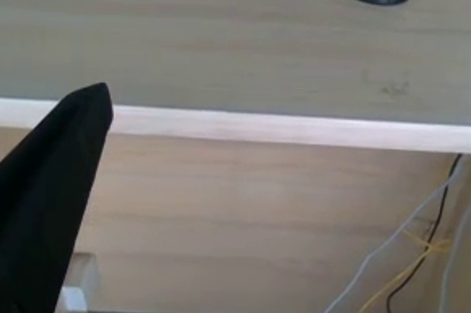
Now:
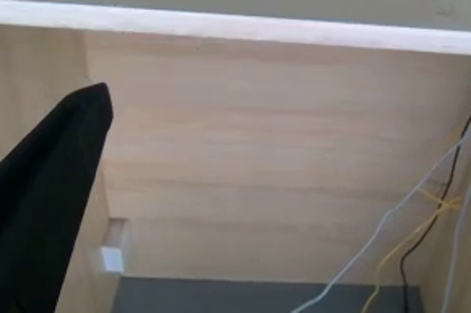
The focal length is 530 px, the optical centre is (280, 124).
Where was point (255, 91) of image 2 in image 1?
hidden
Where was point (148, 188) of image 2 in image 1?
[111, 223]
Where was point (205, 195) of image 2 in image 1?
[173, 230]
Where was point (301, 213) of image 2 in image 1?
[278, 249]
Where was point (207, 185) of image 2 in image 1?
[174, 220]
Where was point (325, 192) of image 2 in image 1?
[303, 227]
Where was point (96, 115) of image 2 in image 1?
on the gripper
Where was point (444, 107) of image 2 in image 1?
hidden
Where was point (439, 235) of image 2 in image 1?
[428, 274]
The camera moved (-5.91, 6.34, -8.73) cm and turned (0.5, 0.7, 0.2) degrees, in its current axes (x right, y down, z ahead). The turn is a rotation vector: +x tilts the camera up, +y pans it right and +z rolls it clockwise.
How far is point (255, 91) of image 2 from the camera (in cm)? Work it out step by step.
Match in image 1: hidden, so can't triangulate
Estimated depth ≈ 90.6 cm
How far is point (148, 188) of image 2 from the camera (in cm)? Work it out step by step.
Match in image 1: (111, 223)
Lens distortion: small
Without the rotation = (111, 223) rotated by (-0.5, -0.7, -0.2) degrees = (104, 229)
Disparity in x = 104 - 148 = -44 px
Pixels from centre = 104 - 280 = -176 px
Depth = (focal length × move right - pixels from centre × move ahead) / disparity = (530 × (-5.91) - (-176) × (-8.73)) / (-44) = (-3132.3 - 1536.48) / (-44) = -4668.78 / (-44) = 106.1 cm
